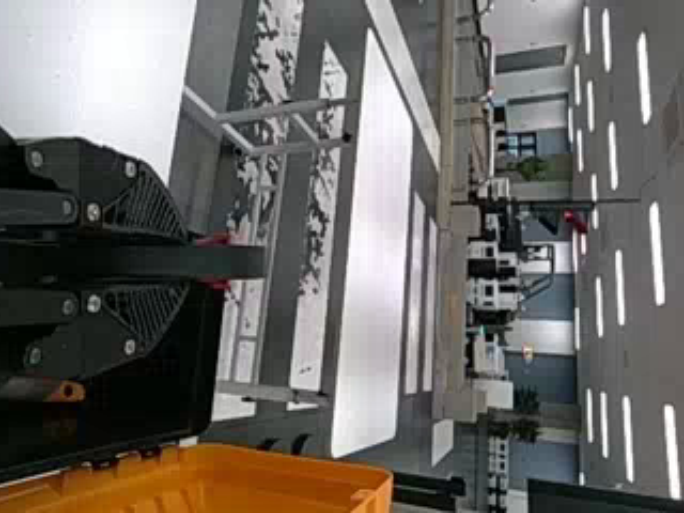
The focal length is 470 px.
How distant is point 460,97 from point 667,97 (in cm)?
262.8

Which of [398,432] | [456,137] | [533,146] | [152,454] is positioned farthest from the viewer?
[533,146]

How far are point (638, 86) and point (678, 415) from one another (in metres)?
4.096

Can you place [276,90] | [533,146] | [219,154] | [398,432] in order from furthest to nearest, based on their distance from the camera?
[533,146], [398,432], [276,90], [219,154]

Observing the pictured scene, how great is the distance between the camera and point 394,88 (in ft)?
5.259

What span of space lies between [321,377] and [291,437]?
1.424ft

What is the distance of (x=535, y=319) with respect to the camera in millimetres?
10858

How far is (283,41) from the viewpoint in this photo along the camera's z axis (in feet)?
7.764

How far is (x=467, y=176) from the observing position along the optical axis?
6.981m

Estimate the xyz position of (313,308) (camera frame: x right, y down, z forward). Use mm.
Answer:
(-169, 304, 2699)

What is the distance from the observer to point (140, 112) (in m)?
0.534

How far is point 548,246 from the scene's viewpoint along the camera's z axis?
1039.9cm

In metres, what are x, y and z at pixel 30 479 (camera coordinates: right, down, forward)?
(-0.194, 0.140, 0.284)

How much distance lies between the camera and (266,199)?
86.40 inches

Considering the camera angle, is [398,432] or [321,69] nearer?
[321,69]

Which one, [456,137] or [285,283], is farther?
[456,137]

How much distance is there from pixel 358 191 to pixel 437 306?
5406 millimetres

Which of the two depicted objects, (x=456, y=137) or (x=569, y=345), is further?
(x=569, y=345)

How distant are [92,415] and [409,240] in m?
4.557

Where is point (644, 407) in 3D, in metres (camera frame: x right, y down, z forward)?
(3.785, 1.890, 5.858)

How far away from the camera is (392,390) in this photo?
1.561 meters

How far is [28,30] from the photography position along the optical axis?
1.346ft

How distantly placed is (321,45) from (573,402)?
1059.8 centimetres
